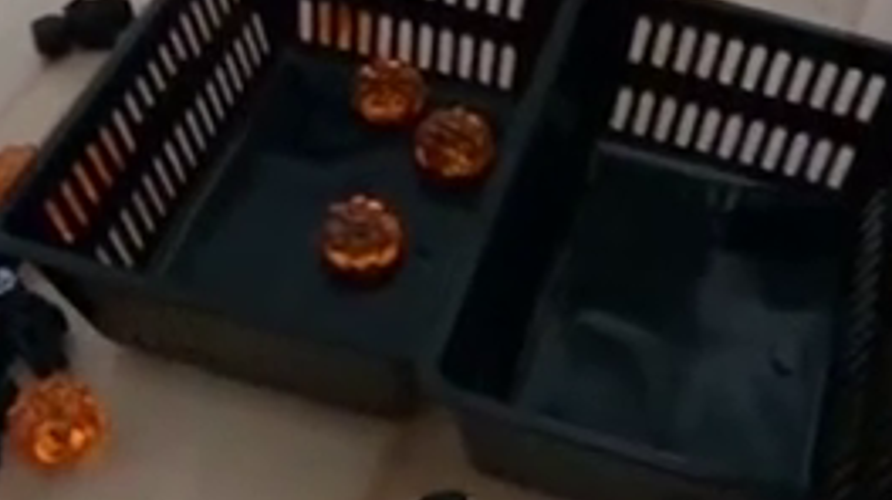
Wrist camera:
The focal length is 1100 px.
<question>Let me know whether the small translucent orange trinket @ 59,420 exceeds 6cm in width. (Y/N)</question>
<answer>N.</answer>
